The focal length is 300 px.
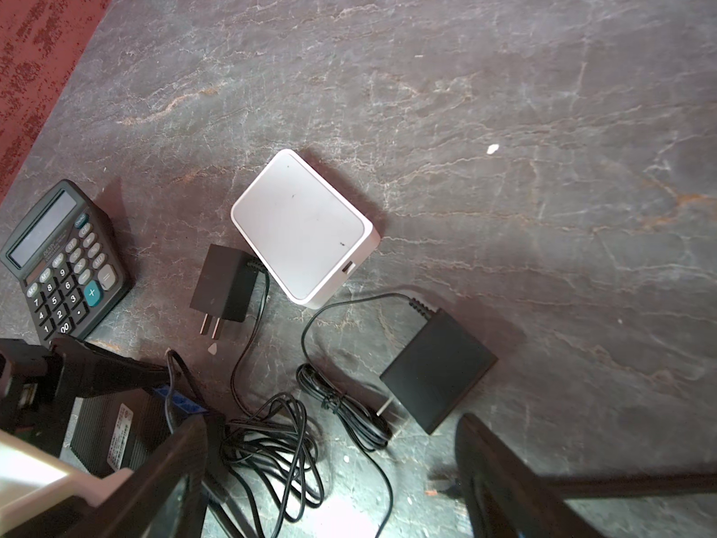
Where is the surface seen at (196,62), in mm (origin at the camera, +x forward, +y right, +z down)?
(337, -196, -232)

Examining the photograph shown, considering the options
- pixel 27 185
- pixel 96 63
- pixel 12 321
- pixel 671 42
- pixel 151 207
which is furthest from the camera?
pixel 96 63

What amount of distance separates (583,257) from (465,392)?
94 mm

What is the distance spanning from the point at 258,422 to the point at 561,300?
0.194 meters

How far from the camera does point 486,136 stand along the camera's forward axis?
0.678ft

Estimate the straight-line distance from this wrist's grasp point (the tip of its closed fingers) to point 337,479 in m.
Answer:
0.110

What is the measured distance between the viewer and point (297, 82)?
0.899ft

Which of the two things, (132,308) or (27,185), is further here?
(27,185)

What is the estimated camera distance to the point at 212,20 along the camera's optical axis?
34.8cm

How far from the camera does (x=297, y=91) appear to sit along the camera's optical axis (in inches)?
10.67

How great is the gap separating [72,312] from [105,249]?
2.61 inches

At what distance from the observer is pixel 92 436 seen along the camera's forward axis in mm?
198

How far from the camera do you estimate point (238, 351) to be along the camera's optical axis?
0.223 m

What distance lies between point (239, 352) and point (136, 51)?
0.451 m

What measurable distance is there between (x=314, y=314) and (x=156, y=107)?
0.331 meters

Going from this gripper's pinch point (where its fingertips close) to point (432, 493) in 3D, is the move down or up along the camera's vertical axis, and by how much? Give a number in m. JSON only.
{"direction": "down", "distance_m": 0.061}

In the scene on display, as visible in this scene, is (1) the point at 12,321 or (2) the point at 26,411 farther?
(1) the point at 12,321

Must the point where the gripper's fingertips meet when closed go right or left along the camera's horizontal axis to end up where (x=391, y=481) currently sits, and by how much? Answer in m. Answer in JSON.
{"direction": "right", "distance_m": 0.029}

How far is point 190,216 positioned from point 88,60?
0.423 meters

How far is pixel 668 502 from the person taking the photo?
14.4 cm

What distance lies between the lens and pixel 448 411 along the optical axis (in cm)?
15.1

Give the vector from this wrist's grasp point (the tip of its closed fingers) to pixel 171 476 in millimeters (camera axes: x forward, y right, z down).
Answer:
(-22, -36, 1)

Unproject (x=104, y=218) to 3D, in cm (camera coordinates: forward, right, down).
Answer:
(29.7, -27.5, -5.1)

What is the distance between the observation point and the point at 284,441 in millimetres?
194

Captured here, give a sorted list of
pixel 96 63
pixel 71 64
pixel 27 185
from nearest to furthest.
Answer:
1. pixel 27 185
2. pixel 96 63
3. pixel 71 64

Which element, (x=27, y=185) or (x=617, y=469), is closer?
(x=617, y=469)

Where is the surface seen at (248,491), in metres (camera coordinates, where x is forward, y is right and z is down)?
(0.193, -0.073, 0.135)
